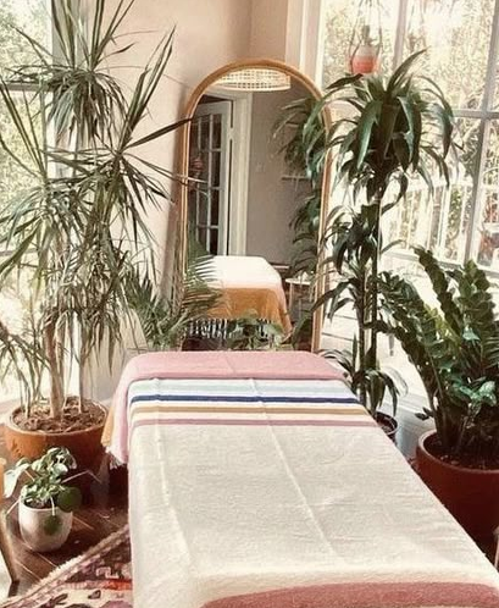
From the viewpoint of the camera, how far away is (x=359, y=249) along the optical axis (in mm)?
2874

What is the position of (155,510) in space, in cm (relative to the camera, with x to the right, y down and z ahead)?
(-19, 43, 157)

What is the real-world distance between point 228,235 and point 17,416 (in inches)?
45.4

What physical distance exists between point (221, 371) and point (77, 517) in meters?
0.89

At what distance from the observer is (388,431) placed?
296cm

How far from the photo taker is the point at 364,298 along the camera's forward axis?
2.89 metres

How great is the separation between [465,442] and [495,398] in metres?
0.23

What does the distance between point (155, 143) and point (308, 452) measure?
1.76 metres

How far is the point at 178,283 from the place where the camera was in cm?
314

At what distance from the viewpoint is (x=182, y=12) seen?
10.3 ft

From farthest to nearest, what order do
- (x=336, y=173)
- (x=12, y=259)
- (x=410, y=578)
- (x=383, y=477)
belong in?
(x=336, y=173) → (x=12, y=259) → (x=383, y=477) → (x=410, y=578)

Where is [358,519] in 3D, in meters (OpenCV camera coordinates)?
(0.22, 0.44, 1.56)

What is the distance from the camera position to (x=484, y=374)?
8.72ft

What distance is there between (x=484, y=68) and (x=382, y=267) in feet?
2.95

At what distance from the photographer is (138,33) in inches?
118

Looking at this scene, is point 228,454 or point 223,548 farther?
point 228,454

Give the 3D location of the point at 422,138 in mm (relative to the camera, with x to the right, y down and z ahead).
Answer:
(680, -650, 2925)

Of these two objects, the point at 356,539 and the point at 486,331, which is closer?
the point at 356,539

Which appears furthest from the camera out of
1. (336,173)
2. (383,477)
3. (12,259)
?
(336,173)

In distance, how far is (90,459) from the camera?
9.32ft

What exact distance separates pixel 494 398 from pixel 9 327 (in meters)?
1.79

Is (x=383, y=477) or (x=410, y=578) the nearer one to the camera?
(x=410, y=578)

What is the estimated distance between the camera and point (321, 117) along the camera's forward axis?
124 inches
